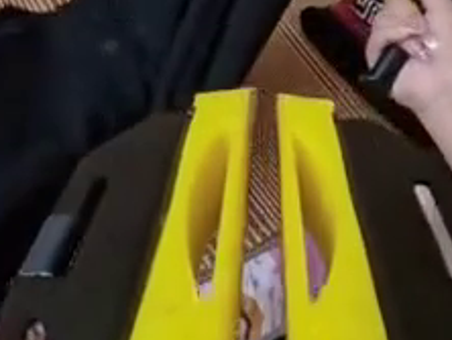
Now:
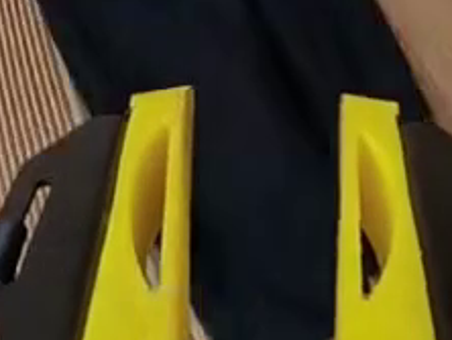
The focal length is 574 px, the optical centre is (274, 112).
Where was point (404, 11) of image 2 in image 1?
out of view
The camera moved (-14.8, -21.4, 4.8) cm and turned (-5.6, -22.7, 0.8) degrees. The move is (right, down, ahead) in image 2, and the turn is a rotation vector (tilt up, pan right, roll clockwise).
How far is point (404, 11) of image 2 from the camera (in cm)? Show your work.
Match in image 1: out of view, so can't triangulate
Estimated depth ≈ 65.7 cm
